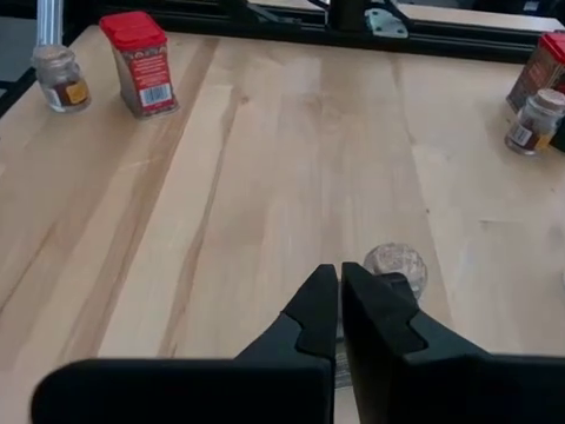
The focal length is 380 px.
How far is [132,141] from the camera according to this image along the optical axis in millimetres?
378

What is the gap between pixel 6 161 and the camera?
0.35 metres

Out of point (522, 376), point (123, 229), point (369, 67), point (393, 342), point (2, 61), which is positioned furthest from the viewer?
point (2, 61)

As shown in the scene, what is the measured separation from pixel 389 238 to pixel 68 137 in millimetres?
318

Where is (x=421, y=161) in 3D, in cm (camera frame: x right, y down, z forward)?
(14.1, -5.0, 37.8)

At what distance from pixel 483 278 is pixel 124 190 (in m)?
0.30

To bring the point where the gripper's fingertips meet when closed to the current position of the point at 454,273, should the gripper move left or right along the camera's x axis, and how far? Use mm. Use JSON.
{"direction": "right", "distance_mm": 120}

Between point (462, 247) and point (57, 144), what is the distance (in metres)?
0.38

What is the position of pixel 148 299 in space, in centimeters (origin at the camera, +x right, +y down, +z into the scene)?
(-9.2, 6.1, 26.8)

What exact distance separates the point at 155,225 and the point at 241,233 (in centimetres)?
6.9

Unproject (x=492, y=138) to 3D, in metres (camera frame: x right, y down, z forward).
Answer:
(0.233, -0.081, 0.411)

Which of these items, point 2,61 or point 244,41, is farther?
point 2,61

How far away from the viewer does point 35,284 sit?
27.2 cm

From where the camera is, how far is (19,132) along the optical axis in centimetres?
38.0

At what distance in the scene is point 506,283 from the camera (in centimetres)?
28.8

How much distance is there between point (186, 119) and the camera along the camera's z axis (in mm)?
407

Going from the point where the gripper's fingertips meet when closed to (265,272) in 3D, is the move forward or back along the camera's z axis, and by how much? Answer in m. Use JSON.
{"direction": "forward", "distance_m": 0.178}

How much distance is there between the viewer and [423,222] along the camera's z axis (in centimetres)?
32.6

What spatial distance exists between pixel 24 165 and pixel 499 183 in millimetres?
445

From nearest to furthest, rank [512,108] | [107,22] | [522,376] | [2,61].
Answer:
1. [522,376]
2. [107,22]
3. [512,108]
4. [2,61]

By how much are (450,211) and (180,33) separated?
43.7 centimetres

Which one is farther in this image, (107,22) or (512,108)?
(512,108)

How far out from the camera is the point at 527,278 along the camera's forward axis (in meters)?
0.29

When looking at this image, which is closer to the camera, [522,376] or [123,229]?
[522,376]

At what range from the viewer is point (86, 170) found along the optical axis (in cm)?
34.9

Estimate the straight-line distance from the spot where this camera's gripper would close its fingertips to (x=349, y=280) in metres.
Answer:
0.02

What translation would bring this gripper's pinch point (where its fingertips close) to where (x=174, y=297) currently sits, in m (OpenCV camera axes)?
(-0.090, 0.041, 0.161)
